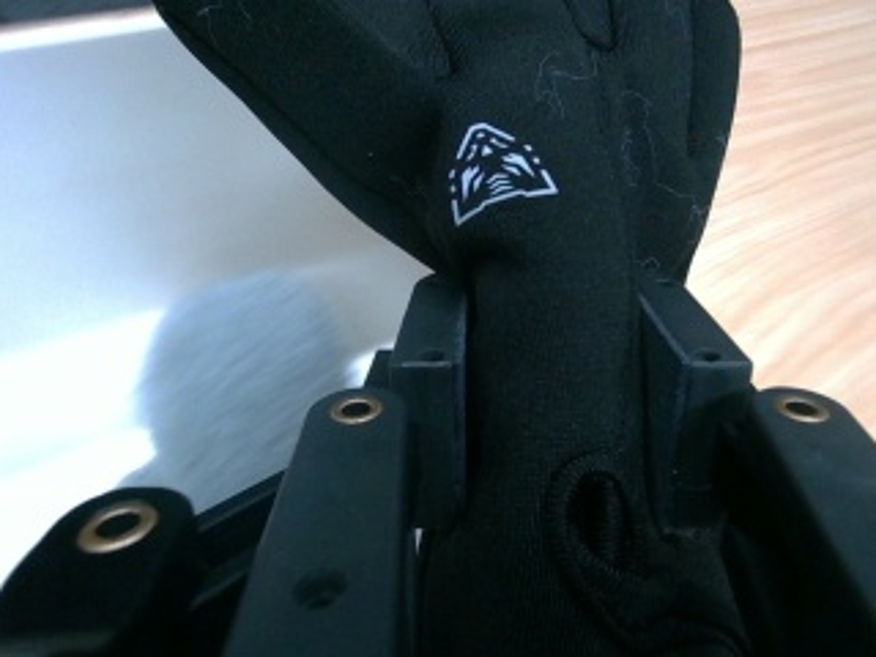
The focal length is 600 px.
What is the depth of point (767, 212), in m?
0.396
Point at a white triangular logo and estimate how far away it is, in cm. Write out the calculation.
Pixel: (499, 171)
Endpoints: (446, 181), (534, 153)
Size in pixels = sqrt((534 - 446)^2 + (181 - 153)^2) = 92 px
Actual size ≈ 1.5 cm
Depth = focal length * actual size / size in pixels = 600 * 1.5 / 92 = 9.8 cm
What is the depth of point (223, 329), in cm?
28.5
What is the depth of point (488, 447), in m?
0.086
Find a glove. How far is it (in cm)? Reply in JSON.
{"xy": [546, 411], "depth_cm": 8.5}
